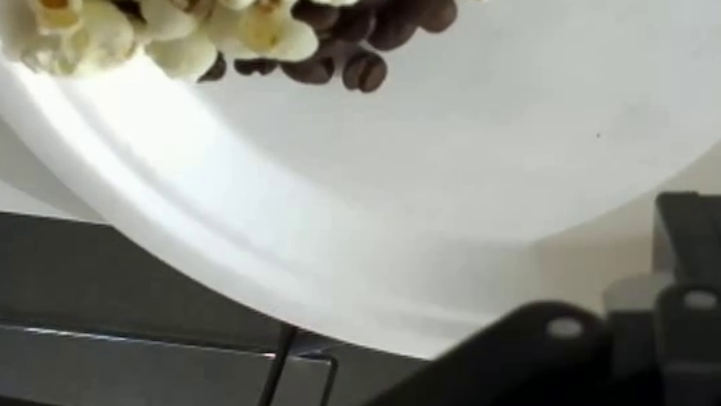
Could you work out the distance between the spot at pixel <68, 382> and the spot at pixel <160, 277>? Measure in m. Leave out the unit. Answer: 0.30
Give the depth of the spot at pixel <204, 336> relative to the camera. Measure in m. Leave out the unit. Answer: 1.61
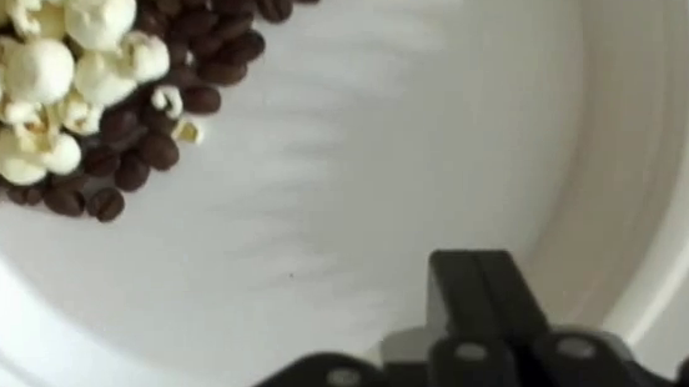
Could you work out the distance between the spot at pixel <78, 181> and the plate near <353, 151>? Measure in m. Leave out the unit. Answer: 0.07
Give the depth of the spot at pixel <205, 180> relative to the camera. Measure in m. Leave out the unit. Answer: 0.24
